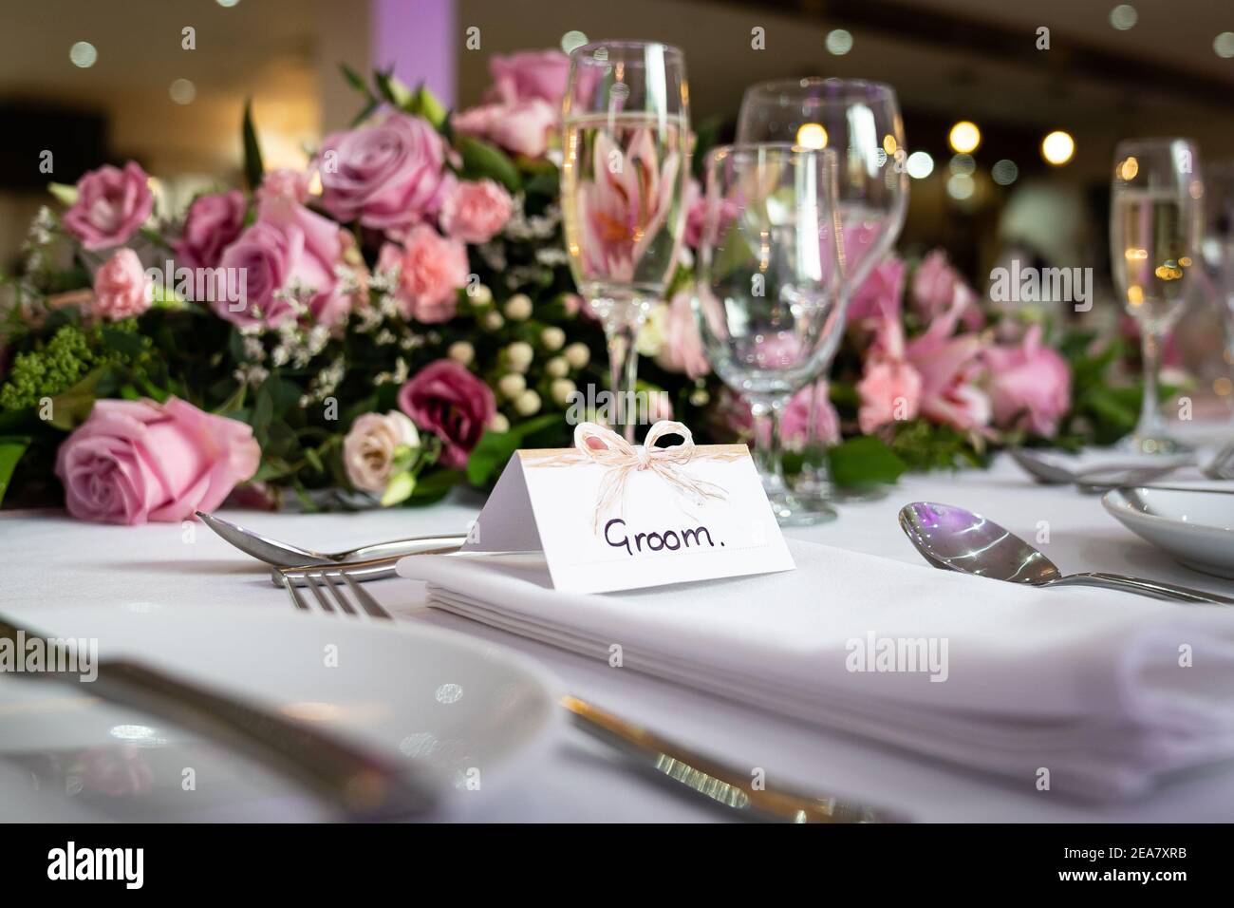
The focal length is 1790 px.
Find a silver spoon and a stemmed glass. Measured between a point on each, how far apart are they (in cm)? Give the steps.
Silver spoon: pixel (312, 558), depth: about 63.9 cm
Stemmed glass: pixel (859, 197), depth: about 90.7 cm
Gap in the image plane: about 28.6 cm
Depth gap = 90.7 - 63.9 = 26.8 cm
Straight-line distance = sqrt(gap in the image plane^2 + depth gap^2) = sqrt(28.6^2 + 26.8^2) = 39.2 cm
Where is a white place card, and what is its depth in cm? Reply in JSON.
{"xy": [633, 513], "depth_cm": 57.4}
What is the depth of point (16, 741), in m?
0.45
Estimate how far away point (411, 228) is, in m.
0.91
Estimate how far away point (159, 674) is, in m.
0.47
